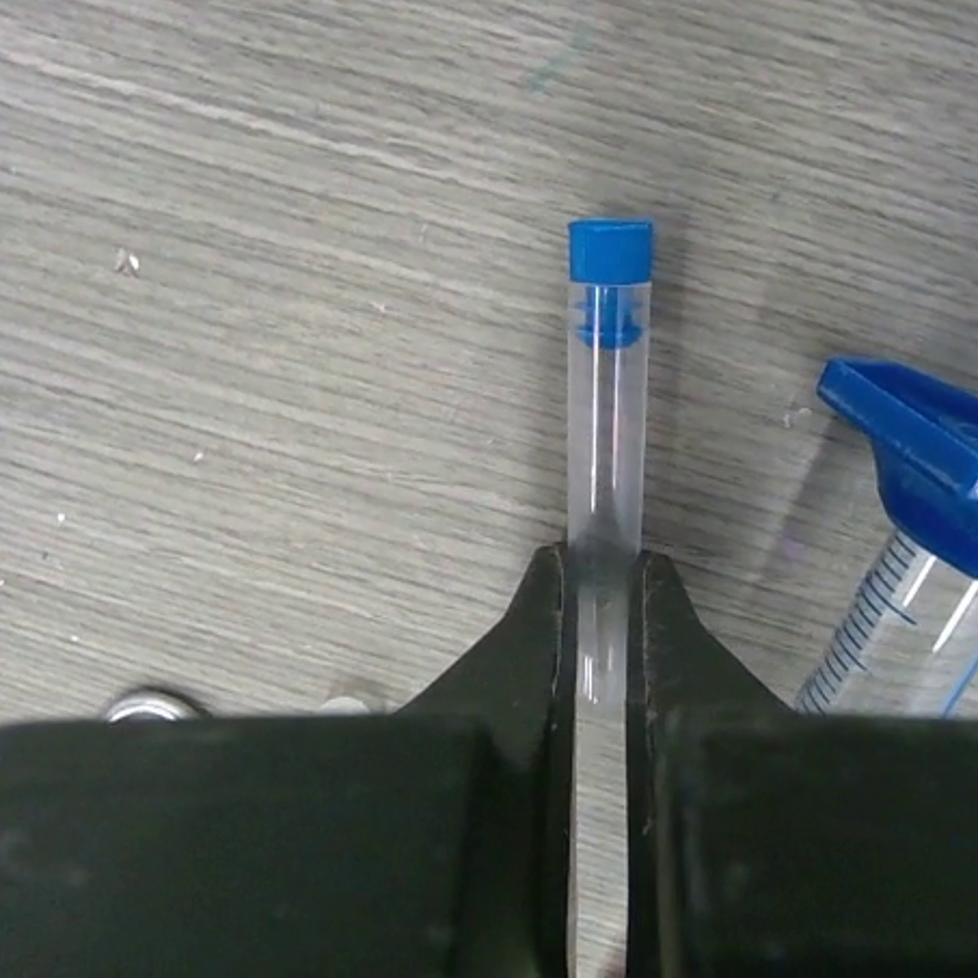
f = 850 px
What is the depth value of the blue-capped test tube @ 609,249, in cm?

12.7 centimetres

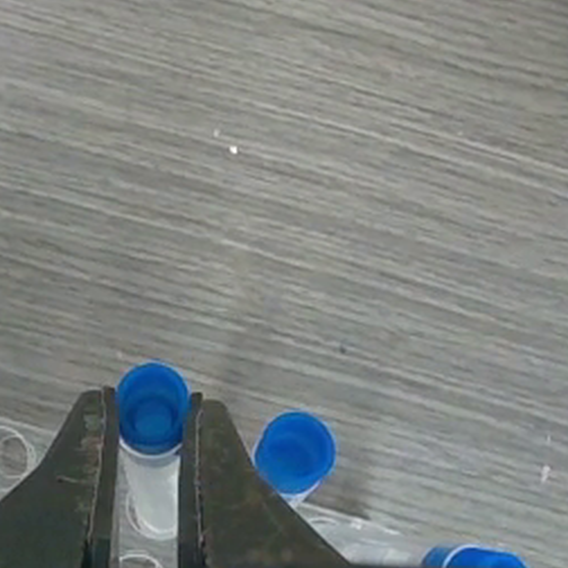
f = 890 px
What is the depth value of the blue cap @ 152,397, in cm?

13.8 centimetres

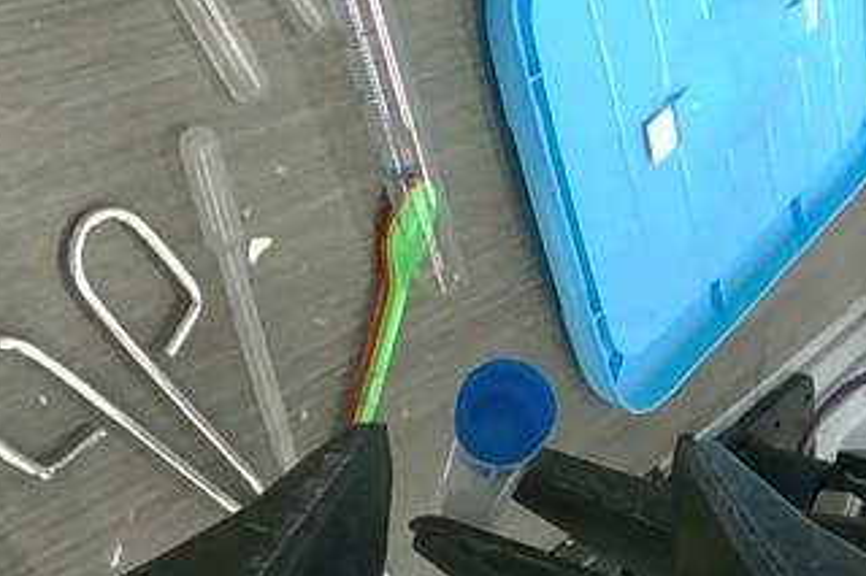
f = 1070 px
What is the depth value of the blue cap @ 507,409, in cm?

13.6 centimetres

